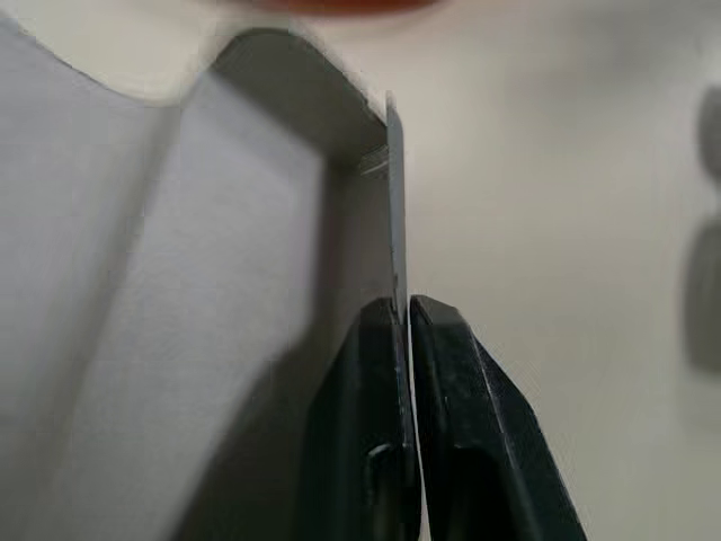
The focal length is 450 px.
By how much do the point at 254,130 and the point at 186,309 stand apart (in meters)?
0.053

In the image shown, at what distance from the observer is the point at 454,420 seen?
2.38 inches

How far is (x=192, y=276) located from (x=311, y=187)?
0.042 metres

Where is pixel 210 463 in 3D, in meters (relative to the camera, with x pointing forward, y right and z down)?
(0.081, -0.028, 0.034)

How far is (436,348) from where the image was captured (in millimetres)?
71

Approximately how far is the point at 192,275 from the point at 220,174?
29mm

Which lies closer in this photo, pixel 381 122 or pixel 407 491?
pixel 407 491

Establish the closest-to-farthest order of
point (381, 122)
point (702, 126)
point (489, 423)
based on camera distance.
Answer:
point (489, 423) < point (381, 122) < point (702, 126)

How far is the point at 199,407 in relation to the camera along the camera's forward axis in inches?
3.40

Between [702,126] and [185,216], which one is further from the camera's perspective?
[702,126]

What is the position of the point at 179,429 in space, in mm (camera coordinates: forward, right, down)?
(84, -35, 30)

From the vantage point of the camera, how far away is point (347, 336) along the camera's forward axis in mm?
75

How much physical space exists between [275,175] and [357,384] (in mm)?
70

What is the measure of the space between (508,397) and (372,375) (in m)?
0.021

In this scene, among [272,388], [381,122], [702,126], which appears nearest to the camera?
[272,388]

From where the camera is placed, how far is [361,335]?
0.074 metres

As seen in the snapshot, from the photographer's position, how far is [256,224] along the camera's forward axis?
0.107 meters

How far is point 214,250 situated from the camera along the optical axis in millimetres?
99

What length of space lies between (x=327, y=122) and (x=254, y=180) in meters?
0.025

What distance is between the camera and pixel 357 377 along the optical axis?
6.6 centimetres

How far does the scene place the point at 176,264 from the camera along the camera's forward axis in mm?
95

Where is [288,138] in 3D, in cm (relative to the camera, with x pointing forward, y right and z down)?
(12.0, -2.0, -3.7)

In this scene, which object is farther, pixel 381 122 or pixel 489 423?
pixel 381 122
